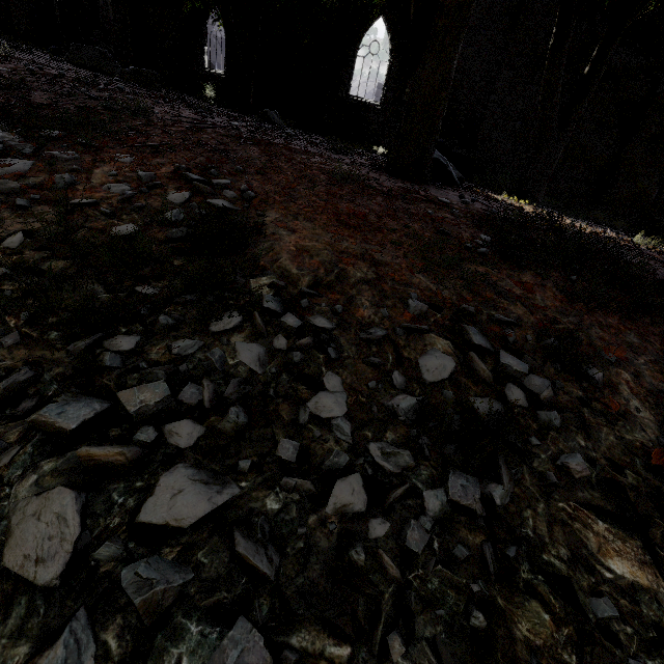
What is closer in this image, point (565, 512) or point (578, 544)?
point (578, 544)

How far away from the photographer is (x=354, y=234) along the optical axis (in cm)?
247

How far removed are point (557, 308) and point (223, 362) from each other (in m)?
2.17

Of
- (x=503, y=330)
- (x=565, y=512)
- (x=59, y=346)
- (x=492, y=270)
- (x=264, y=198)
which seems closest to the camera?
(x=565, y=512)

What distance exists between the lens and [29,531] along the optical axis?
916mm

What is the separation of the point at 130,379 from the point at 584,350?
7.56 feet

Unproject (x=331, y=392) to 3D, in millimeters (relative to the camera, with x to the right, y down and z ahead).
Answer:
(-2, 262, 1436)

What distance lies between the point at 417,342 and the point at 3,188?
278 cm

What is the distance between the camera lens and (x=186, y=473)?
1.10m

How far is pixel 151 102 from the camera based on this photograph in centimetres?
460

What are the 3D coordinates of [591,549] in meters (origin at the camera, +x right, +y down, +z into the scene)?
(0.92, 0.77, 1.17)

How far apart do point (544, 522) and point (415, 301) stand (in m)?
1.19

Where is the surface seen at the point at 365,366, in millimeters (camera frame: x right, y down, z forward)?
(161, 166, 1589)

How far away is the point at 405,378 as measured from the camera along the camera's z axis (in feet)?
5.17

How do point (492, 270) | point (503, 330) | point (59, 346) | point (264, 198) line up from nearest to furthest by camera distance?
point (59, 346) → point (503, 330) → point (492, 270) → point (264, 198)

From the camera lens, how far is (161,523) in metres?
0.96

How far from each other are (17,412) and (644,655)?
2.13 meters

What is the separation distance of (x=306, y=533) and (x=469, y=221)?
3009mm

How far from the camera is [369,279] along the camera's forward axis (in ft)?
6.86

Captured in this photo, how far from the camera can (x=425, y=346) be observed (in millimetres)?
1760

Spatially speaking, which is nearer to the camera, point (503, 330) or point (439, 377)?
point (439, 377)

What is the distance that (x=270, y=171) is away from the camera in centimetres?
302

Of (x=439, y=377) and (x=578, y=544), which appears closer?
(x=578, y=544)
